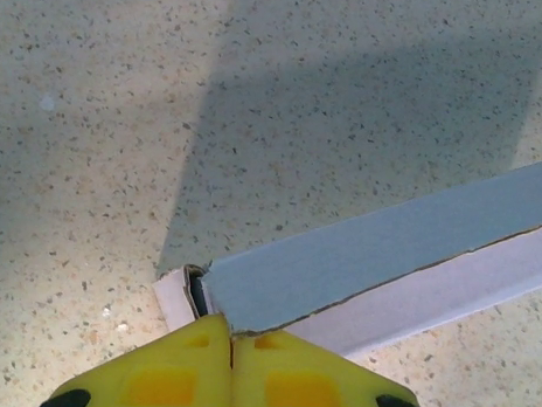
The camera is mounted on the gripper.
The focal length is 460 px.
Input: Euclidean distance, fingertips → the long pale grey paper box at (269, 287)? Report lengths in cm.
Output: 1.5 centimeters
